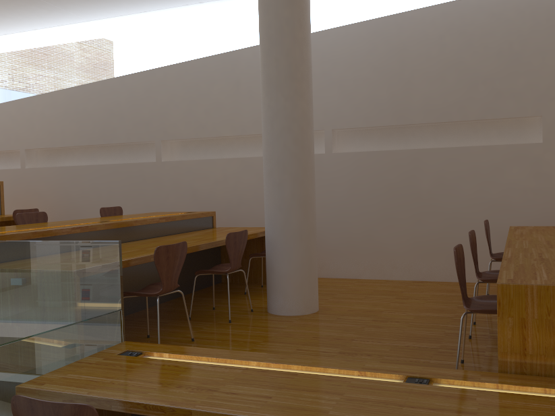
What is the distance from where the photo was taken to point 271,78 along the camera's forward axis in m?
4.76

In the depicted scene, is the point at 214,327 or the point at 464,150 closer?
the point at 214,327

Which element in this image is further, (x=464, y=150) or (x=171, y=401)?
(x=464, y=150)

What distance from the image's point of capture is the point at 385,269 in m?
6.41

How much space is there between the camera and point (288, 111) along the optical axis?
4.73 metres

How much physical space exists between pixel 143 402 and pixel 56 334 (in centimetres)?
77

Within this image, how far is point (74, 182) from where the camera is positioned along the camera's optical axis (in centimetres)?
792

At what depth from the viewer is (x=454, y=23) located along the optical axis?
19.8ft

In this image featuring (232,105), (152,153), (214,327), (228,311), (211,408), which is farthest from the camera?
(152,153)

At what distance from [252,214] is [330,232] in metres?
0.96

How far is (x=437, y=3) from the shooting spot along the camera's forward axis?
619 cm

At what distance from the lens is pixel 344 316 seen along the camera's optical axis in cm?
471

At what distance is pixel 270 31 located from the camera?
4.74 metres

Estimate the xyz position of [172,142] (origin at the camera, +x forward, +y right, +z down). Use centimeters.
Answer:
(758, -133, -83)

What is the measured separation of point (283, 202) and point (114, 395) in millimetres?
2598

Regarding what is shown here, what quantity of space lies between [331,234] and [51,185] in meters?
3.97

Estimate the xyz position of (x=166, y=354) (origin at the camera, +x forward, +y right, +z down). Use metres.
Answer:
(2.97, -0.55, 0.73)

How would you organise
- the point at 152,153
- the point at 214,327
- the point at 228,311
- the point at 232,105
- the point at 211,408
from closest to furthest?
the point at 211,408, the point at 214,327, the point at 228,311, the point at 232,105, the point at 152,153

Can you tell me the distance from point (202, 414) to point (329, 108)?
4.80 metres

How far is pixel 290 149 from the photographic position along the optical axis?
4.74 metres

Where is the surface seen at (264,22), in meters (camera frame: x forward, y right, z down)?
(4.79, -0.11, -1.49)

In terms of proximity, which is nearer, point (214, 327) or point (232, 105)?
point (214, 327)

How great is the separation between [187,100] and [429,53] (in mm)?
2879
